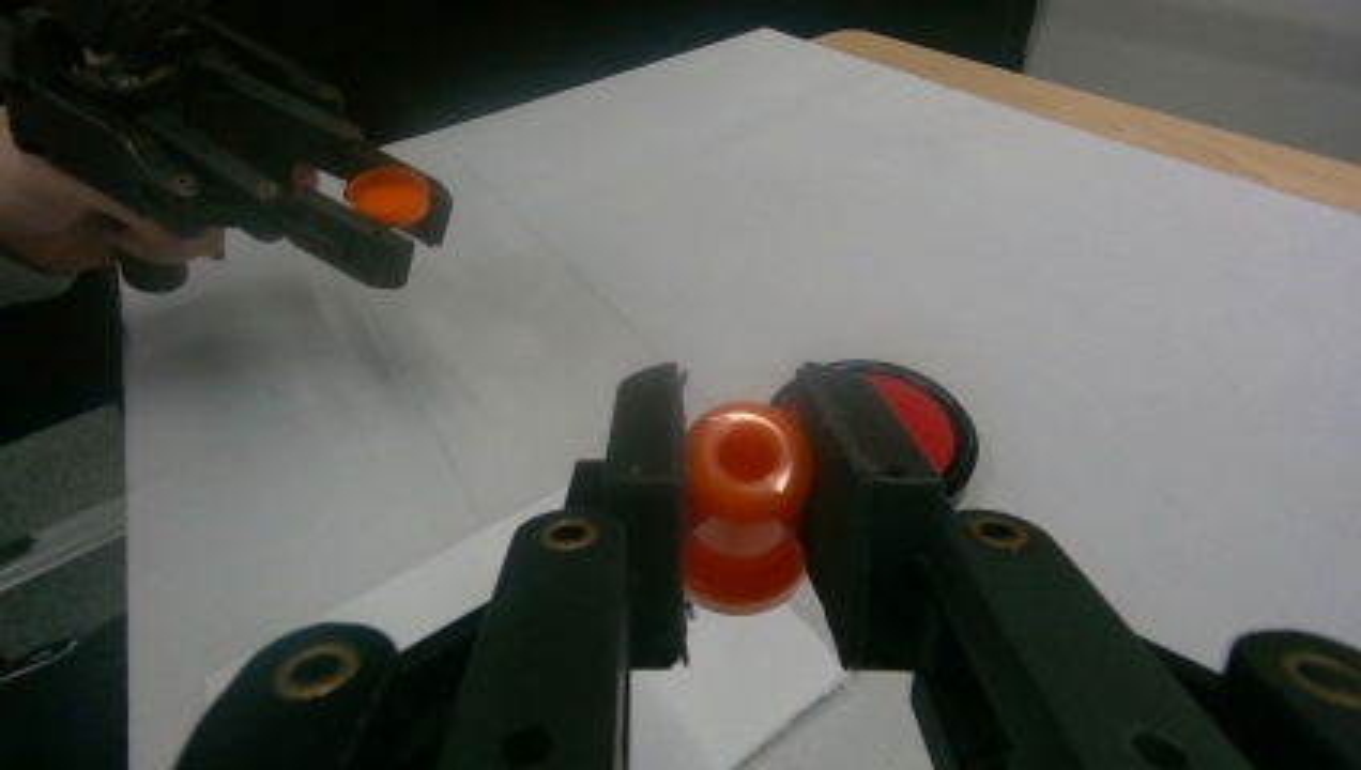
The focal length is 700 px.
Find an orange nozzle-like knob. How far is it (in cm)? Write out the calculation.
Pixel: (383, 190)
Endpoints: (348, 197), (428, 197)
Span in the image = 428 − 348 = 80 px
Real span ≈ 2.6 cm
Depth = focal length × real span ÷ span in the image = 700 × 2.6 ÷ 80 = 22.8 cm
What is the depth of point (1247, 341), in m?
0.257
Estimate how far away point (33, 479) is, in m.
1.241
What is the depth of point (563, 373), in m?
0.285
